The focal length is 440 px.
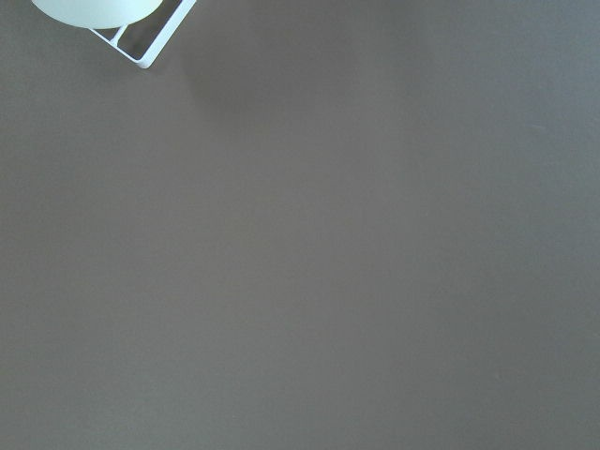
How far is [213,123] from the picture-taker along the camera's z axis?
1.019 ft

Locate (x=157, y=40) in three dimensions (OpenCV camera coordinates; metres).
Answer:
(-0.099, -0.129, 0.300)

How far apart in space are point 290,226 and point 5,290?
8.28 inches

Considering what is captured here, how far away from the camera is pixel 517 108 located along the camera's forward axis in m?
0.313

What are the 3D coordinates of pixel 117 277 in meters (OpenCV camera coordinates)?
(-0.131, 0.036, 0.314)

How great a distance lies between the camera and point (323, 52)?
0.309m

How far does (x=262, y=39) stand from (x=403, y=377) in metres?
0.264

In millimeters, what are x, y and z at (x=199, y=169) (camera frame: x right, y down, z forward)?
(-72, -42, 312)

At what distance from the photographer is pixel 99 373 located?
1.036 ft

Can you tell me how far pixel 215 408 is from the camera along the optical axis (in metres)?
0.318

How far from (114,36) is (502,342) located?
35.0 cm

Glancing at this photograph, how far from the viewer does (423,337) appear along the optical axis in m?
0.319

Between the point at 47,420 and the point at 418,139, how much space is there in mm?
338

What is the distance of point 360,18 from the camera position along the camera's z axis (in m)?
0.309

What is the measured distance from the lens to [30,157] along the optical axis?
1.016 ft

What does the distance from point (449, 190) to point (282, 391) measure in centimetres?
19.0

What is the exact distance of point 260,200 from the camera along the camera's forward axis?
31.3 centimetres

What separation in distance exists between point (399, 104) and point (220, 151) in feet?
0.434
